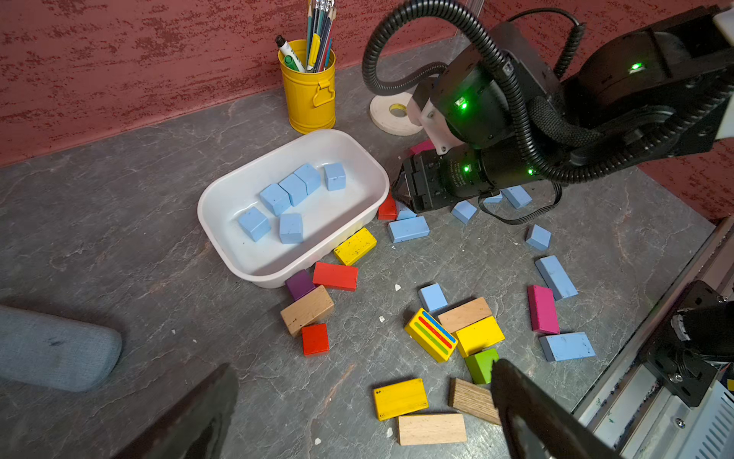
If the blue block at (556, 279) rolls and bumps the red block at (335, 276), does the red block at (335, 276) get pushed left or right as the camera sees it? left
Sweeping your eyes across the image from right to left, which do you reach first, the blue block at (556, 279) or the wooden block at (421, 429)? the blue block
